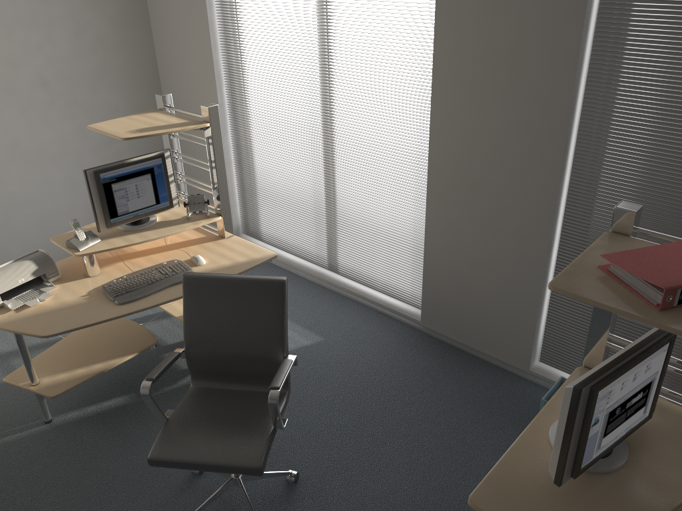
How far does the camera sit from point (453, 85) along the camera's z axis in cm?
321

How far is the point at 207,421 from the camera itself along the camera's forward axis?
2581 millimetres

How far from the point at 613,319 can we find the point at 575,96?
3.93 feet

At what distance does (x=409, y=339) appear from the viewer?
397cm

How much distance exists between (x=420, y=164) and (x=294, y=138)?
112 cm

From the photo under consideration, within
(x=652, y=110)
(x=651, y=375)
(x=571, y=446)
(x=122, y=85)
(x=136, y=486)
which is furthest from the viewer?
(x=122, y=85)

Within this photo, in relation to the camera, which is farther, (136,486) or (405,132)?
(405,132)

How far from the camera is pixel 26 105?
438cm

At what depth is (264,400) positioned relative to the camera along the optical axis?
2.75m

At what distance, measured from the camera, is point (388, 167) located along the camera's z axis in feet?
12.6

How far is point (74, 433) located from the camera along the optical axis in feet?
10.8

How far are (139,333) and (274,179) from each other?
5.43 feet

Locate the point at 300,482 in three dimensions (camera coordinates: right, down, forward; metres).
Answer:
(-0.20, 1.13, 2.94)

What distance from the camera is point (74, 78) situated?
4579mm

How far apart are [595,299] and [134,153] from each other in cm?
442

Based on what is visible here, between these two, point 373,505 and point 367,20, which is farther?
point 367,20

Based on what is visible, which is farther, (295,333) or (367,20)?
(295,333)

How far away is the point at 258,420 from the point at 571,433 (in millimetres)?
1392

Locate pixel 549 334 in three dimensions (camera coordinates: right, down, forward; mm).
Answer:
(1224, 464, 3474)

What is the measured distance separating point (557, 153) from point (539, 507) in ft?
5.96

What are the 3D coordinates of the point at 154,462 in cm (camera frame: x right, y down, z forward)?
(-76, 85, 242)

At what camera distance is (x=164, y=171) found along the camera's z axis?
139 inches

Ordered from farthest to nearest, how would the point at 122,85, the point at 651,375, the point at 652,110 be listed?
the point at 122,85
the point at 652,110
the point at 651,375
